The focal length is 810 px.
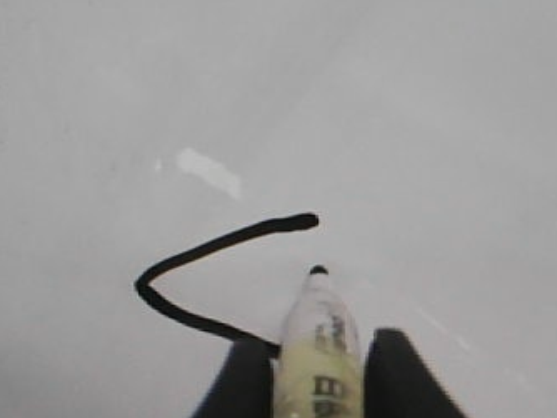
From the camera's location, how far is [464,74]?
0.191m

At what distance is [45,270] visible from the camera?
0.237 m

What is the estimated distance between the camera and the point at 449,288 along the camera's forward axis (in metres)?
0.189

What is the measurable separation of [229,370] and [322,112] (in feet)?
0.376

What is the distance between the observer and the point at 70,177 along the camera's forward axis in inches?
9.33

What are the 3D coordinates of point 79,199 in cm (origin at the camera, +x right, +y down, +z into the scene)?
(-5.6, -0.3, 23.5)

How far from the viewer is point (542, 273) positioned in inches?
7.08

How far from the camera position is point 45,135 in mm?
242

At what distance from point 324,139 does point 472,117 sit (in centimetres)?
3.8

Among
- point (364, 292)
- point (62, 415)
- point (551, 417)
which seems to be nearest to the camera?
point (551, 417)

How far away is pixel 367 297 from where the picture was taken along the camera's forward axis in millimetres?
197

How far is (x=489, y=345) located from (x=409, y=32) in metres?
0.077

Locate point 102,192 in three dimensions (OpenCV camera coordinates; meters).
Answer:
(-0.049, -0.005, 0.232)

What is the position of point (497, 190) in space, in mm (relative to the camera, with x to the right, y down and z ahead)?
(51, -4, 186)

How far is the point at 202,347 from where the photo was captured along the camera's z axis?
0.214 meters

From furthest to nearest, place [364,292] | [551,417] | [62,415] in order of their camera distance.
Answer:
[62,415] > [364,292] > [551,417]

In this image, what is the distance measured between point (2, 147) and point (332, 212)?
10.7cm

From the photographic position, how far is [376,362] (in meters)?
0.103

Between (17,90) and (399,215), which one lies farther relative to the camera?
(17,90)

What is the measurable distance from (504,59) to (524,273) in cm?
5.0

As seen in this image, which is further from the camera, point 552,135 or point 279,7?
point 279,7

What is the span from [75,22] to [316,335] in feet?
0.539
